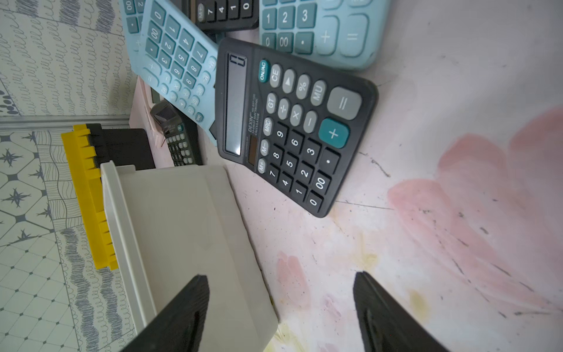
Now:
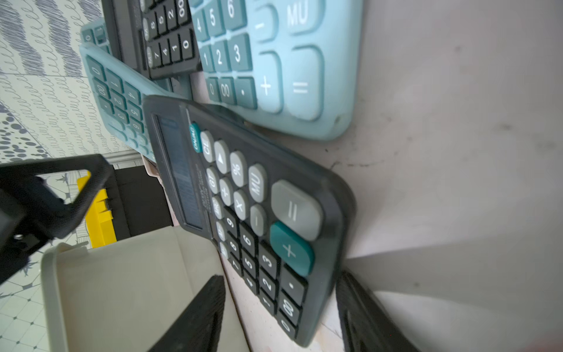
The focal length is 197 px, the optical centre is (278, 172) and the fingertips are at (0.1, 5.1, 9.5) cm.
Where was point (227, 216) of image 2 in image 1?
[278, 129]
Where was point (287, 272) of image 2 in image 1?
[327, 152]
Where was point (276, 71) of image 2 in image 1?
[335, 27]
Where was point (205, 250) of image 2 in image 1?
[224, 186]
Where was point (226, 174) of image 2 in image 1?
[290, 93]
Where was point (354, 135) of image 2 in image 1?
[374, 68]
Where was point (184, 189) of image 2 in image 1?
[233, 118]
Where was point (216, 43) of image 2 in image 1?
[283, 8]
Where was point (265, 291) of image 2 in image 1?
[300, 181]
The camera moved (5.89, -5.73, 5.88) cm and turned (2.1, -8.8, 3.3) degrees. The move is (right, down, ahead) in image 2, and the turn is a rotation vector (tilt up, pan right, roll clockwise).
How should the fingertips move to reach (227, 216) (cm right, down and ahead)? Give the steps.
In image 1: (278, 129)
Lens distortion: small, but non-square pixels can throw off triangulation
Depth ≈ 12.5 cm
Right of the camera ≈ -3.2 cm
Down from the camera ≈ 2.6 cm
Offset = (right, down, depth) - fingertips = (-3.2, 2.6, 12.5) - (0.1, 5.1, 9.5) = (-3.3, -2.5, 3.0) cm
Would the fingertips close on that exact spot? no
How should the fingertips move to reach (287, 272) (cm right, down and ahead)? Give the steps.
In image 1: (327, 152)
Lens distortion: small
Without the rotation = (327, 152) rotated by (-2.1, 8.8, -3.3) degrees = (359, 155)
Disparity in y = 155 - 272 = -117 px
Pixels from centre = 155 - 172 = -17 px
Depth = (focal length * move down - pixels from centre * move ahead) / disparity = (197 * (-5.73) - (-17) * 5.88) / (-117) = (-1128.81 - (-99.96)) / (-117) = -1028.85 / (-117) = 8.8 cm
Right of the camera ≈ 0.4 cm
Down from the camera ≈ 4.2 cm
Offset = (right, down, depth) - fingertips = (0.4, 4.2, 8.8) - (0.1, 5.1, 9.5) = (0.3, -0.9, -0.7) cm
Would the fingertips close on that exact spot? maybe
